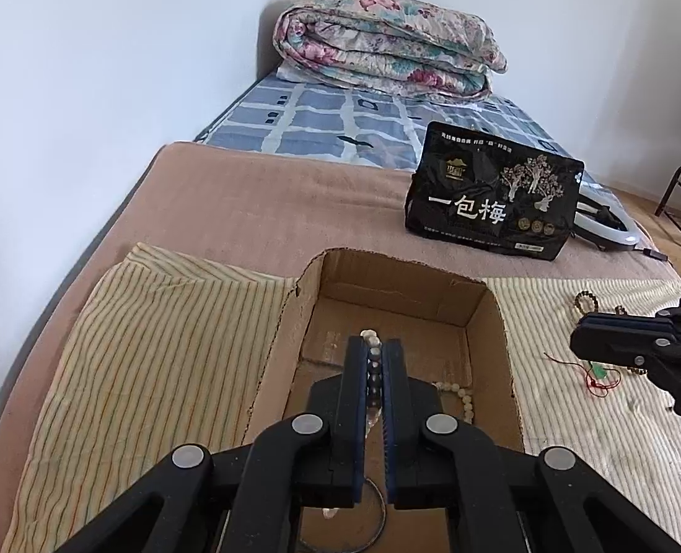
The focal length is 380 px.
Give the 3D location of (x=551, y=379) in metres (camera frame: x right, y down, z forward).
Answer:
(0.210, 0.108, 0.334)

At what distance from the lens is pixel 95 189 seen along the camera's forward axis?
38.7 centimetres

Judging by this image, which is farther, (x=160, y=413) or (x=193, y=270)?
(x=193, y=270)

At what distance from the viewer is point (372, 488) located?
0.241 meters

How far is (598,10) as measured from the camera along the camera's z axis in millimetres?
1135

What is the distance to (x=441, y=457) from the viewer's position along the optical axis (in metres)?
0.073

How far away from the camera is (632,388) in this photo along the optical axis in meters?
0.327

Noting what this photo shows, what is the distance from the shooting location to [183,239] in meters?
0.416

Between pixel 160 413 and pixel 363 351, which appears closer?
pixel 363 351

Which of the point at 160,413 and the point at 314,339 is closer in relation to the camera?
the point at 160,413

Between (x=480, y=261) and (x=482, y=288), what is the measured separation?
0.147 m

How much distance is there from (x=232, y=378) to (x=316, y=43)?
1.030 metres

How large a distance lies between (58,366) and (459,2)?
171.6 centimetres

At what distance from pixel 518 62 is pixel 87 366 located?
1.820m

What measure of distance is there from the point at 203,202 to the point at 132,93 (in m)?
0.186

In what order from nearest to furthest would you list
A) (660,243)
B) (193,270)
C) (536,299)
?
(193,270), (536,299), (660,243)

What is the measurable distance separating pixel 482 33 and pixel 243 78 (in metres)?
0.722

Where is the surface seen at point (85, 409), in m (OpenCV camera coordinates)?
(-0.208, 0.110, 0.246)

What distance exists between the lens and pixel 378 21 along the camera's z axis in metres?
0.926

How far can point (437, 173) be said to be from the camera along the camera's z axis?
1.488ft

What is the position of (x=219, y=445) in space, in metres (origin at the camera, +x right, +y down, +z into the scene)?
(-0.091, 0.125, 0.252)

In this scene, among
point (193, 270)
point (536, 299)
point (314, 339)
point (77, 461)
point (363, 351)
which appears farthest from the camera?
point (536, 299)

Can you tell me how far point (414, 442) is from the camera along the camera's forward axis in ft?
0.256
